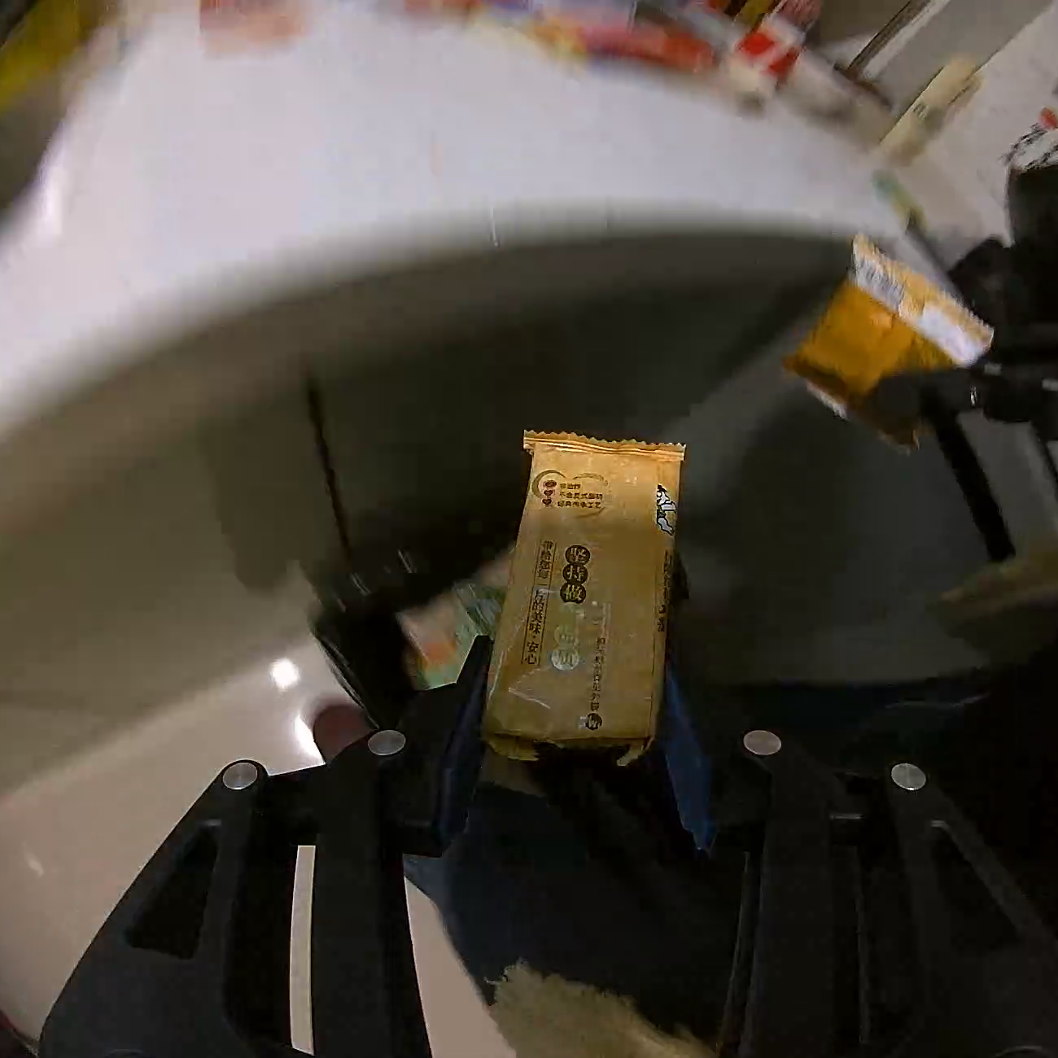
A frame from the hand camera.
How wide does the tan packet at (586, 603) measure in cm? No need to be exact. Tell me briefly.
4cm, roughly.

